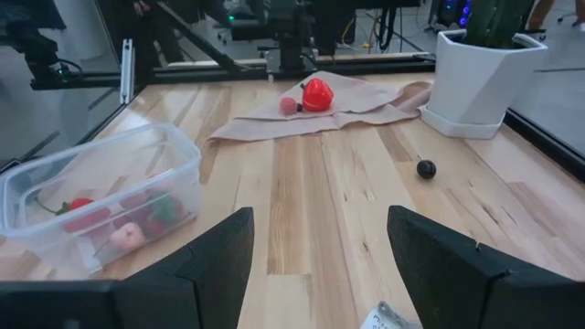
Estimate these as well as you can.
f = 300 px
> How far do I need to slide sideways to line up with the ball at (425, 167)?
166 mm to the right.
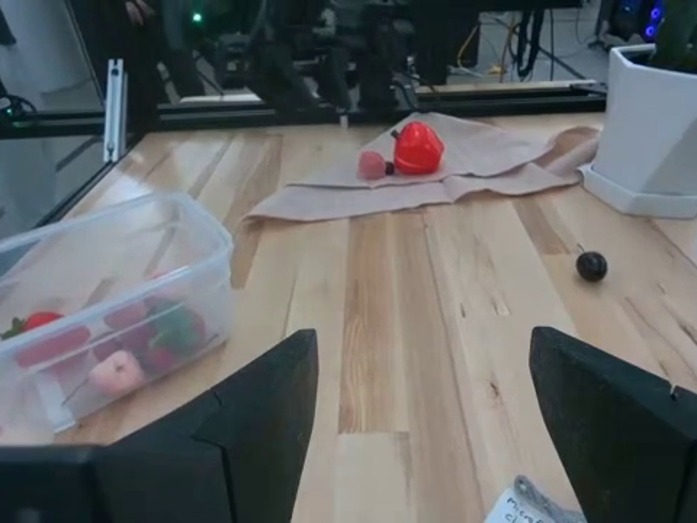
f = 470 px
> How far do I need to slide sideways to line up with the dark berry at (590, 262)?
166 mm to the right.
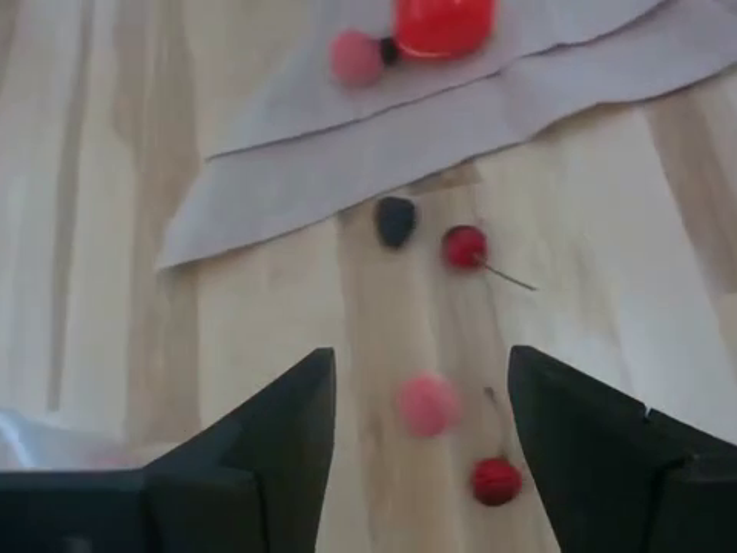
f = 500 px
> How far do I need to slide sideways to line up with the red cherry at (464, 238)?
34 mm to the right.
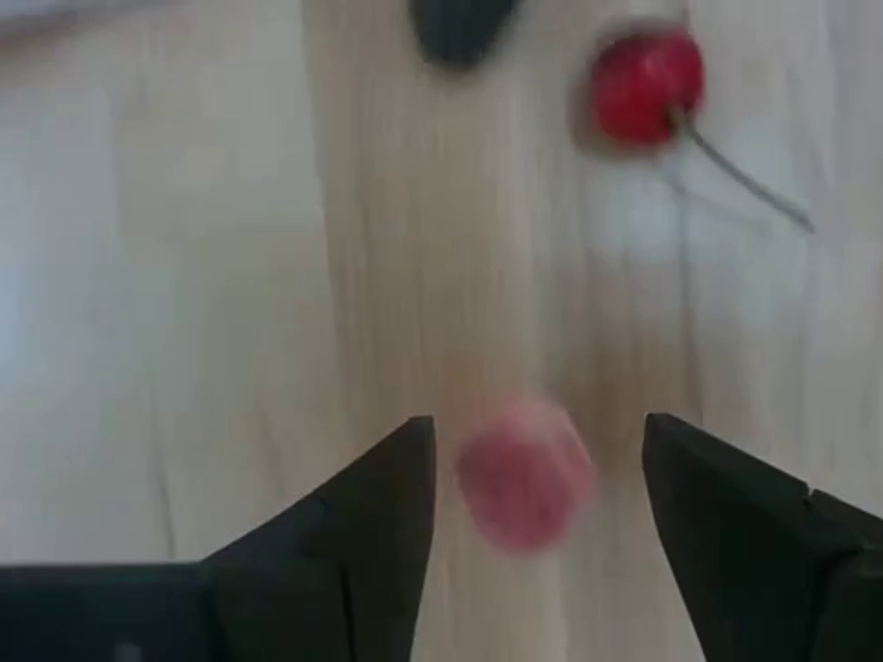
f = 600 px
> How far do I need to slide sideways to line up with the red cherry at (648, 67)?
20 mm to the right.
